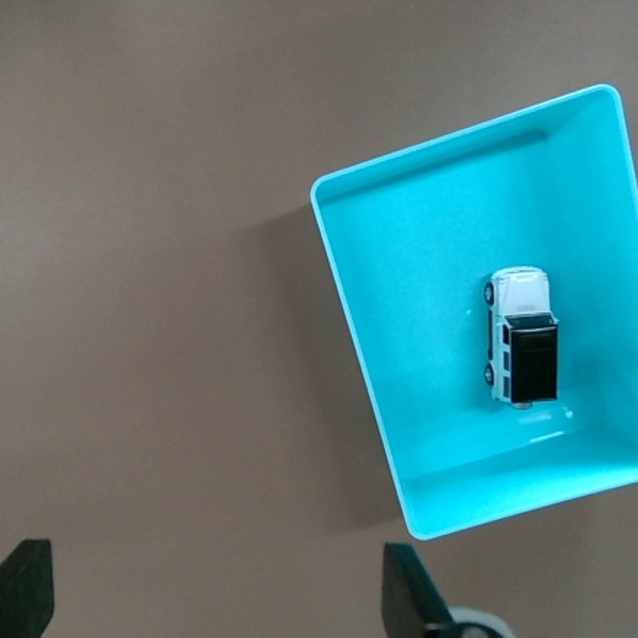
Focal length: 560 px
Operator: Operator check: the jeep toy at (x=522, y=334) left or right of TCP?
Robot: Right.
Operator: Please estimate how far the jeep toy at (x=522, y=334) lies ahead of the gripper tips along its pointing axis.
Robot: 34.7 cm.
